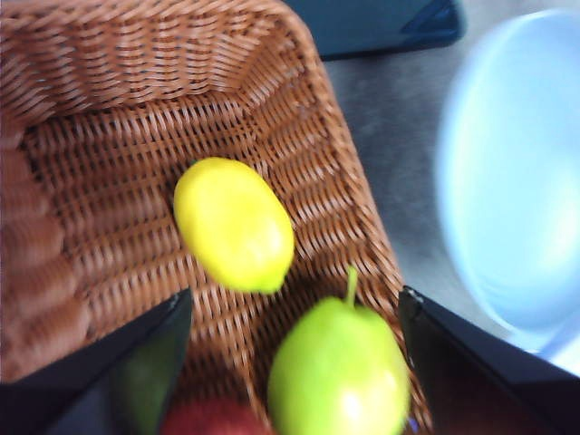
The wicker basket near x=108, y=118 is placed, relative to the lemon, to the left in this shot.
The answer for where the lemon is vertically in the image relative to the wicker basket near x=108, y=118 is down.
